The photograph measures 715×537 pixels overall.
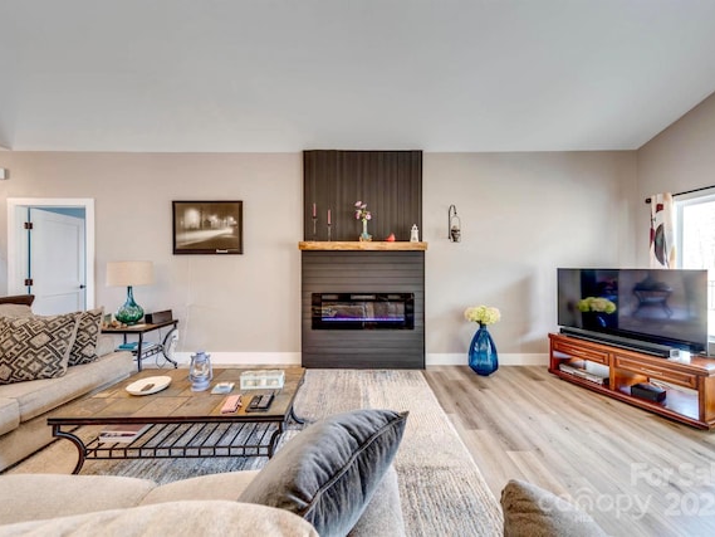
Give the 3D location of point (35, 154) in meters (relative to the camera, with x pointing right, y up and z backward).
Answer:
(-3.72, 1.32, -3.50)

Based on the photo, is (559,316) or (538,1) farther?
(559,316)

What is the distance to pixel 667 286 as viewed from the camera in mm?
2569

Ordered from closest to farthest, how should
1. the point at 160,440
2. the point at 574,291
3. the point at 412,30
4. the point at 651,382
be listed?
the point at 160,440, the point at 412,30, the point at 651,382, the point at 574,291

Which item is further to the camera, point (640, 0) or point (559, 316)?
point (559, 316)

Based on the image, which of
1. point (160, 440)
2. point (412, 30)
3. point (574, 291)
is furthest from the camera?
point (574, 291)

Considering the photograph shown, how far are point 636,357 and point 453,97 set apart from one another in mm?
2789

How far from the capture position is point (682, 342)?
2.46 metres

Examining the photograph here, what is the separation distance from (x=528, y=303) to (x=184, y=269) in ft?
13.6

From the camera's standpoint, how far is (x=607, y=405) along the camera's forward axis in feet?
8.39

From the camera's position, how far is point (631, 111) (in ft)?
9.79

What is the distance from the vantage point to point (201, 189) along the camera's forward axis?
3.61 metres

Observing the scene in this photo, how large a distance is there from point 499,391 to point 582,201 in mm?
2485

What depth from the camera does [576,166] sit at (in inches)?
141

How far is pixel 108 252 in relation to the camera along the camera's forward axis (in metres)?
3.57

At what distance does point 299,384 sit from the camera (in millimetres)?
2000

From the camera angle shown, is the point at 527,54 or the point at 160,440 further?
the point at 527,54

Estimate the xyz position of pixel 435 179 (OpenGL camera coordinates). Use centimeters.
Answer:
(93, 107, -363)

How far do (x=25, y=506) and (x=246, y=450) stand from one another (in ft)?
3.85

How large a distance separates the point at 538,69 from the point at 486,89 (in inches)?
16.0

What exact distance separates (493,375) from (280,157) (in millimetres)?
3456

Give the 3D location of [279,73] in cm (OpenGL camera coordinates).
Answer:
(-67, 167, -260)

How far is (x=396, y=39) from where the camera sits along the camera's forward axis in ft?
7.61
